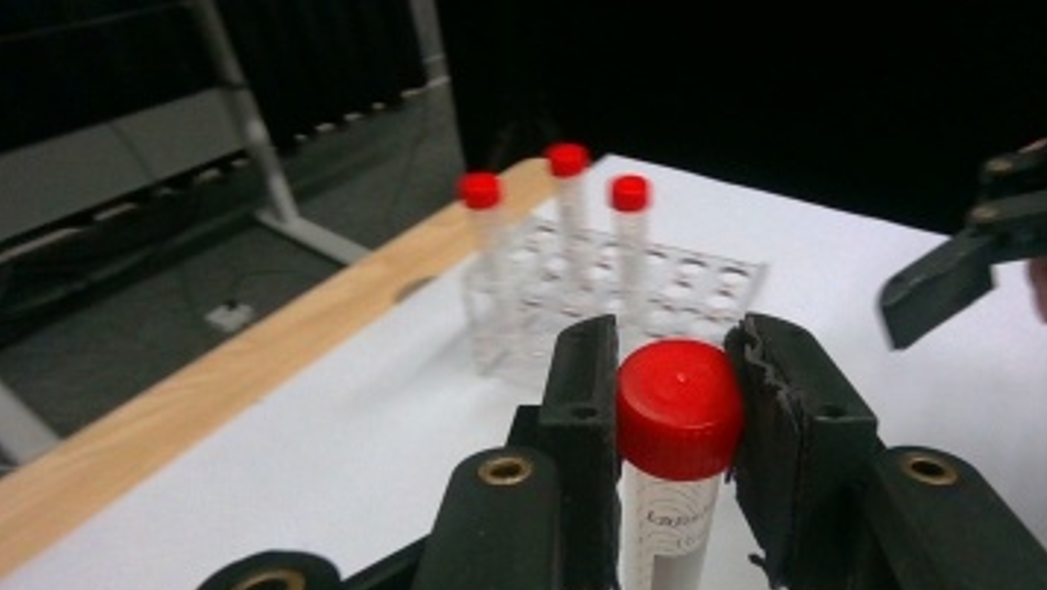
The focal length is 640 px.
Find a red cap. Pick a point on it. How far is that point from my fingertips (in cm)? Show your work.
Where the fingertips would meet: pixel (673, 392), depth ≈ 11.4 cm
Red cap: pixel (681, 403), depth ≈ 8.5 cm
Forward = object depth − fingertip depth = 8.5 − 11.4 = -2.9 cm
Right of the fingertips ≈ -0.1 cm
Down from the fingertips ≈ 0.0 cm
Straight-line distance = √(forward² + right² + down²) = √((-2.9)² + (-0.1)² + 0.0²) = 2.9 cm
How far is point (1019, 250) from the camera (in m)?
0.198
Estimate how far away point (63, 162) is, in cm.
131.3
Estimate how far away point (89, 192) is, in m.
1.372
